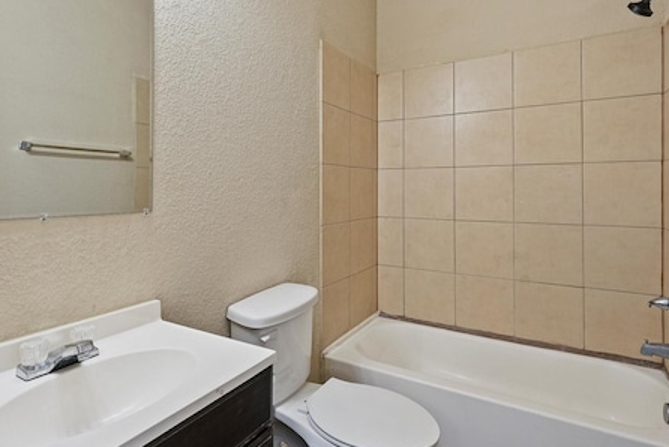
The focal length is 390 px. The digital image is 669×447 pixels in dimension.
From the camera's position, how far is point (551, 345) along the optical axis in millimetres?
2064

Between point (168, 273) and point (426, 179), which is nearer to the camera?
point (168, 273)

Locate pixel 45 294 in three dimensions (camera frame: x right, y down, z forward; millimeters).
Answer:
(-661, 160, 904)

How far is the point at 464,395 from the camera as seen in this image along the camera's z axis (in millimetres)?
1664

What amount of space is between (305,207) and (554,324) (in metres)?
1.39

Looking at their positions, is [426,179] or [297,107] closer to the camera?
[297,107]

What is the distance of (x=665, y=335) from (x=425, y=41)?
1872 mm

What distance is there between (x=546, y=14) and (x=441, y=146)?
0.83 metres

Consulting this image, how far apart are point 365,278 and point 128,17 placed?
69.2 inches

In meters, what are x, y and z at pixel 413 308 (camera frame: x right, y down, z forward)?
(0.47, 0.50, 2.41)

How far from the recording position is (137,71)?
1060 mm

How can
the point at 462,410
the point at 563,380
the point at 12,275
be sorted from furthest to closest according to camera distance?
1. the point at 563,380
2. the point at 462,410
3. the point at 12,275

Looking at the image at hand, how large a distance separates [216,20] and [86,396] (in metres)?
1.15

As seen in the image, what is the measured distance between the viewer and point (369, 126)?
2334 mm

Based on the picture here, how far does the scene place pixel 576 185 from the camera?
76.6 inches

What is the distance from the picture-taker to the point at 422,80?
2273 millimetres

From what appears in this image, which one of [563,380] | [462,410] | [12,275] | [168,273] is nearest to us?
[12,275]

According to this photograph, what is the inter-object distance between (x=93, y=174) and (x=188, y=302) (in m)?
0.48

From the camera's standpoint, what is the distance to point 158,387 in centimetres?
96

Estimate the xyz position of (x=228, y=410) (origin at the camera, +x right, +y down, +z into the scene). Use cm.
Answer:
(-22, 38, 84)

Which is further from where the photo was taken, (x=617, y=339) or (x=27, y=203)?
(x=617, y=339)

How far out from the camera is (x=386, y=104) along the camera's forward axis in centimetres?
240

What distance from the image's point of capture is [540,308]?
2.07 meters
